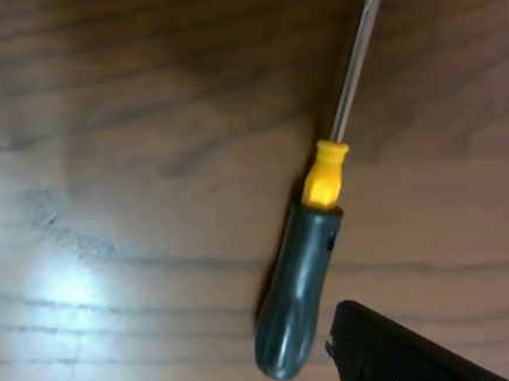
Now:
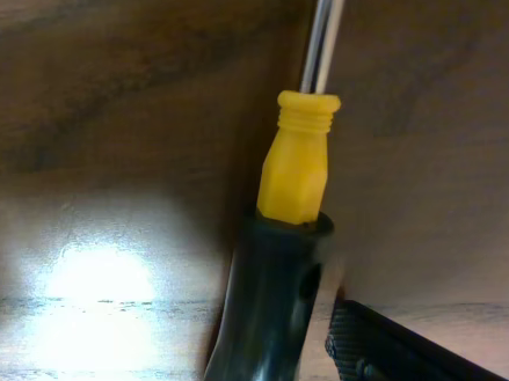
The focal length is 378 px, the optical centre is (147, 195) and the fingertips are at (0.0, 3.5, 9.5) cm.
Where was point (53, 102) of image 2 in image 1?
[193, 140]
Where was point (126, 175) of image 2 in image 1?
[230, 181]
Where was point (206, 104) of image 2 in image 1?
[276, 144]
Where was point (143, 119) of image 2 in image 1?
[241, 151]
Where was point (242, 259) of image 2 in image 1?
[292, 226]
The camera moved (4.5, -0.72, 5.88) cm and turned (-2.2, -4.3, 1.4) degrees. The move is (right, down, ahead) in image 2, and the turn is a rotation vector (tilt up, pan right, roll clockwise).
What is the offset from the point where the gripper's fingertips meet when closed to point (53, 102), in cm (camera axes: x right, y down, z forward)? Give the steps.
Match in image 1: (193, 140)
Lens distortion: small
With the camera's turn undone = (193, 140) rotated by (2.2, 4.3, -1.4) degrees = (221, 123)
Parallax in x = 221 − 53 = 168 px
Pixels from centre = 221 − 147 = 74 px
Depth = (focal length × move right − pixels from centre × move ahead) ÷ parallax = (378 × 4.5 − 74 × 5.88) ÷ 168 = (1701 − 435.12) ÷ 168 = 1265.88 ÷ 168 = 7.5 cm
Right of the camera = (x − centre x) × depth ÷ focal length = (53 − 147) × 7.5 ÷ 378 = -1.9 cm
Down from the camera = (y − centre y) × depth ÷ focal length = (102 − 195) × 7.5 ÷ 378 = -1.8 cm
Offset = (right, down, depth) − fingertips = (-1.9, -1.8, 7.5) − (0.0, 3.5, 9.5) = (-1.9, -5.3, -2.0) cm
Would the fingertips close on that exact spot? no
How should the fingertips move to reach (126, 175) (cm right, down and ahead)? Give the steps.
Match in image 1: (230, 181)
Lens distortion: small
With the camera's turn undone = (230, 181) rotated by (2.2, 4.3, -1.4) degrees = (260, 164)
Parallax in x = 260 − 126 = 134 px
Pixels from centre = 260 − 147 = 113 px
Depth = (focal length × move right − pixels from centre × move ahead) ÷ parallax = (378 × 4.5 − 113 × 5.88) ÷ 134 = (1701 − 664.44) ÷ 134 = 1036.56 ÷ 134 = 7.7 cm
Right of the camera = (x − centre x) × depth ÷ focal length = (126 − 147) × 7.7 ÷ 378 = -0.4 cm
Down from the camera = (y − centre y) × depth ÷ focal length = (175 − 195) × 7.7 ÷ 378 = -0.4 cm
Offset = (right, down, depth) − fingertips = (-0.4, -0.4, 7.7) − (0.0, 3.5, 9.5) = (-0.4, -3.9, -1.8) cm
Would the fingertips close on that exact spot? no
